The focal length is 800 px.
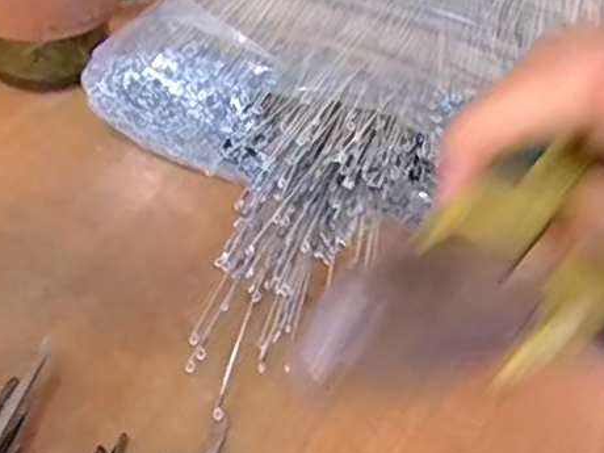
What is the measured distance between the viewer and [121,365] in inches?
12.16

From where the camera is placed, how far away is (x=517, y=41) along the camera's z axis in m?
0.355

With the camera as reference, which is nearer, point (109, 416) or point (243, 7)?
point (109, 416)

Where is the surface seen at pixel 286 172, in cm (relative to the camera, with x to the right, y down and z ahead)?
(-0.6, -2.0, 29.6)

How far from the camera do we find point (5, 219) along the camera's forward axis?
1.149 ft

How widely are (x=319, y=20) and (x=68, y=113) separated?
0.447 ft

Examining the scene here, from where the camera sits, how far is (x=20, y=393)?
0.910 ft

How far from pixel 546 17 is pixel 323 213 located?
154 millimetres

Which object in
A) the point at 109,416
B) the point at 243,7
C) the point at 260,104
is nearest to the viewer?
the point at 109,416

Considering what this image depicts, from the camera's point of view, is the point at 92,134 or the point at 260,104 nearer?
the point at 260,104

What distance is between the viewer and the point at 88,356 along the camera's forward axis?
1.018 ft

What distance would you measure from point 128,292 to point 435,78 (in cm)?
15.4

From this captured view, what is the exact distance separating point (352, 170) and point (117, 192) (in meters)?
0.128

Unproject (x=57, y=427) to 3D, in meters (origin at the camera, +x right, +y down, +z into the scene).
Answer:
(-0.091, 0.074, 0.288)

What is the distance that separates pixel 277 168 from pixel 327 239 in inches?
1.26

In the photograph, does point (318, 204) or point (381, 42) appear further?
point (381, 42)

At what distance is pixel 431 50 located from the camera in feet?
1.131

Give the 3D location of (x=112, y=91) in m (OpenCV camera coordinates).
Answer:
(-0.085, -0.060, 0.351)

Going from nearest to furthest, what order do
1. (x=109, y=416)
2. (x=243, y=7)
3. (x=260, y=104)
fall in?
1. (x=109, y=416)
2. (x=260, y=104)
3. (x=243, y=7)

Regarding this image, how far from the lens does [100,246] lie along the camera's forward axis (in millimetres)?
349

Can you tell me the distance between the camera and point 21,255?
0.339m

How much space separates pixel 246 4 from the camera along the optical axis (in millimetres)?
364
